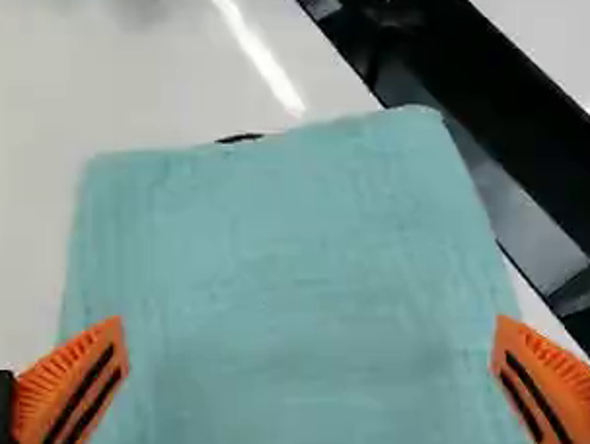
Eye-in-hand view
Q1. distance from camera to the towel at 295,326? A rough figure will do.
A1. Somewhere near 21 cm.

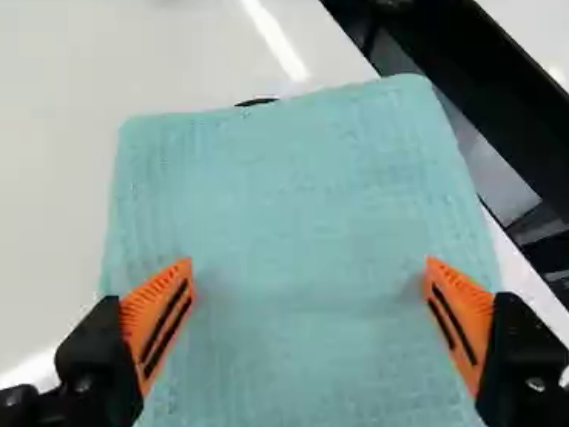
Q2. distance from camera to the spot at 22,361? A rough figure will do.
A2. Somewhere near 20 cm.

